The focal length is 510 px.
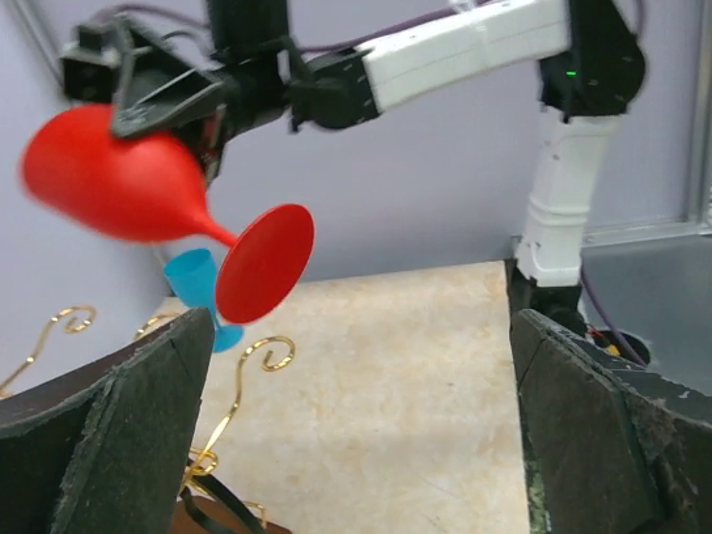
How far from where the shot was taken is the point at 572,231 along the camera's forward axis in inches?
21.20

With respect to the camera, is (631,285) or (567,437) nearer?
(567,437)

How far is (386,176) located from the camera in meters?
0.904

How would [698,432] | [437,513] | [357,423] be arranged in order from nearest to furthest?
[698,432] → [437,513] → [357,423]

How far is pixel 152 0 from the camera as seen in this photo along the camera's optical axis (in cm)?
80.5

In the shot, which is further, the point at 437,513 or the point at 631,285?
the point at 631,285

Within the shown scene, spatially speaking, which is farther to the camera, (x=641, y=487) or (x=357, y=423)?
(x=357, y=423)

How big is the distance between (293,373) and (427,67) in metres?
0.520

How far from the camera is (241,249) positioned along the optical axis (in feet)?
0.808

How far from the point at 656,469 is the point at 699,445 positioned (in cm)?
1.2

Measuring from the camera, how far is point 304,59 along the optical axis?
1.370 ft

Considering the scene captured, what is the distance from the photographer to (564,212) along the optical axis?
52.7 cm

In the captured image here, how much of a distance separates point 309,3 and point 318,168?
0.271 meters

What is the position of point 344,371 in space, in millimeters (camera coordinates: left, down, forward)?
(17, 155, 769)

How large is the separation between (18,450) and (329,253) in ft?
3.140

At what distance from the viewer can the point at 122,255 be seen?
3.335 ft

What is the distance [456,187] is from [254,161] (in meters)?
0.368

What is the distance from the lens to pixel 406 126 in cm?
84.5

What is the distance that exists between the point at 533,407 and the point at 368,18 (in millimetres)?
754

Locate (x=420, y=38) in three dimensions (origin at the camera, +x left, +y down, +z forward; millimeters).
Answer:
(-53, -187, 413)

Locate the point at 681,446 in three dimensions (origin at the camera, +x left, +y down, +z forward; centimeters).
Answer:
(-4.4, 2.4, 6.9)

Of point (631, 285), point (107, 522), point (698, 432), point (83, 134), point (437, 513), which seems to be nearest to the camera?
point (698, 432)

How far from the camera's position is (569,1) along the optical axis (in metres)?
0.412
